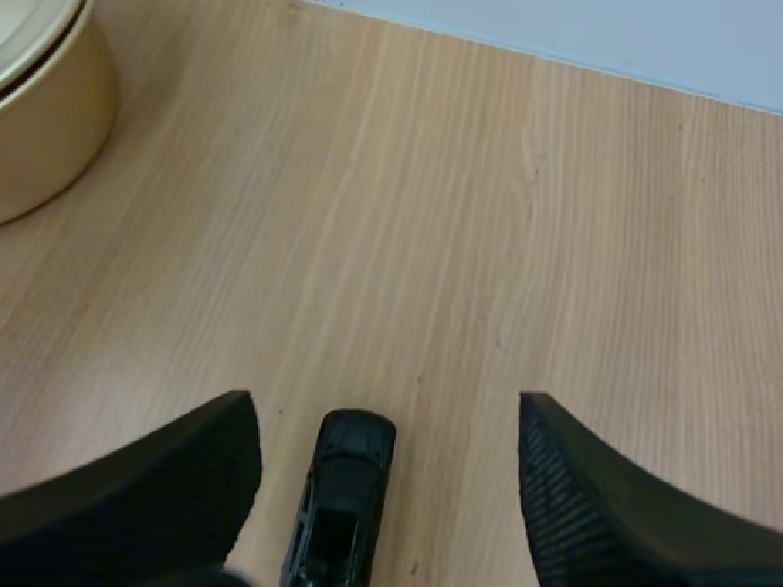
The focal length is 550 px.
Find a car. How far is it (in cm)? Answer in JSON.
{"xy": [339, 501], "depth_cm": 17.5}
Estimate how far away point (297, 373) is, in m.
0.213
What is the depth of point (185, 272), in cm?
22.4
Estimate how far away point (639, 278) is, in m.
0.247
